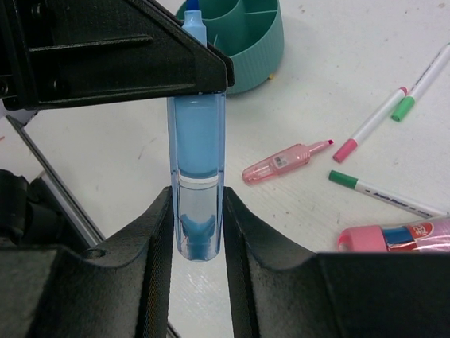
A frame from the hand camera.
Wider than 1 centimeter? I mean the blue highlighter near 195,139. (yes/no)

yes

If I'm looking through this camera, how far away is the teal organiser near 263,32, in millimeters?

409

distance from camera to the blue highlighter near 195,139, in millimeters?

128

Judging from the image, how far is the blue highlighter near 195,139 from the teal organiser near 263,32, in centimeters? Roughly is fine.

33

